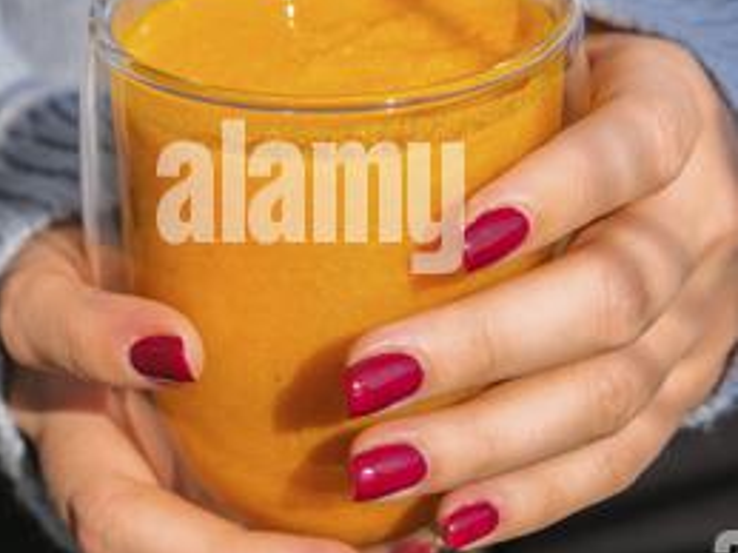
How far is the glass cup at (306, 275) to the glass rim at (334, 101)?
Roughly 0.03 m.

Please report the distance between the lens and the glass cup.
Roughly 0.43 m.

